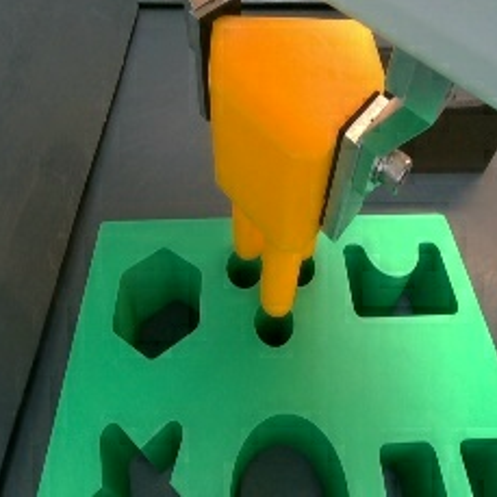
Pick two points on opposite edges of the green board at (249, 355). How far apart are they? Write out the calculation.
Actual size ~ 22.8 cm
Endpoints: (72, 355), (495, 355)
Apparent size = 495 - 72 = 423 px
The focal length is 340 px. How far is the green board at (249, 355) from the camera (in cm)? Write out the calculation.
Distance = focal length * actual size / apparent size = 340 * 22.8 / 423 = 18.3 cm
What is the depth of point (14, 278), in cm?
22.4
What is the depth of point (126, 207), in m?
0.292
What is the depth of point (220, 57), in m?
0.132
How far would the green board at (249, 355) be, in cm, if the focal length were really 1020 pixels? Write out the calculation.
Distance = focal length * actual size / apparent size = 1020 * 22.8 / 423 = 55.0 cm
